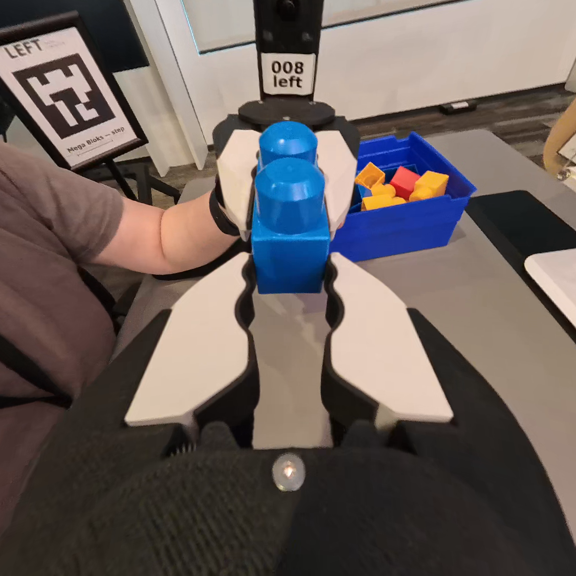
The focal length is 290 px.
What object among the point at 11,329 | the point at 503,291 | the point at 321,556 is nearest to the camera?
the point at 321,556

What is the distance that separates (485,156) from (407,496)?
2.430 feet

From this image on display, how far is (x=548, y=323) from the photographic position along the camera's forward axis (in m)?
0.330

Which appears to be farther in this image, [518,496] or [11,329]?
[11,329]

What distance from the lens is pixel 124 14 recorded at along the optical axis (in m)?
1.004

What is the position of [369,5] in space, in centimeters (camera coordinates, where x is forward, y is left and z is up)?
(206.7, -63.3, 218.7)

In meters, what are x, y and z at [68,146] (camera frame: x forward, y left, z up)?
(0.760, 0.588, 0.384)

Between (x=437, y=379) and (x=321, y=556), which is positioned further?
(x=437, y=379)

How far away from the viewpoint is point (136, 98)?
7.378ft

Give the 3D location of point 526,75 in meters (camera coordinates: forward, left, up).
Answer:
(2.372, -2.107, 1.882)

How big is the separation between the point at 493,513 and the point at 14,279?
41.0 cm

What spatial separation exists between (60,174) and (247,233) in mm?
333

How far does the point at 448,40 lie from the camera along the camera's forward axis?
7.172 feet

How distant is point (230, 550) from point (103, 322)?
1.457 feet

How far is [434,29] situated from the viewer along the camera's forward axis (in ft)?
7.002

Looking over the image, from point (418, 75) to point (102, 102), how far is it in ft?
8.737

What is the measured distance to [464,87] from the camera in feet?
7.981

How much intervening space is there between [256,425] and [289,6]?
357 millimetres

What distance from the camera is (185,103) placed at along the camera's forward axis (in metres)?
2.352

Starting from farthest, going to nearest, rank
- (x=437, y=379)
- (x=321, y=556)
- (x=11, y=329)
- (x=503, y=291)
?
(x=503, y=291) > (x=11, y=329) > (x=437, y=379) > (x=321, y=556)

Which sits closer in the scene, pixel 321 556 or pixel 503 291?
pixel 321 556

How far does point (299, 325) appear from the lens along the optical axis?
391mm

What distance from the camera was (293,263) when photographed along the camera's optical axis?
0.414ft
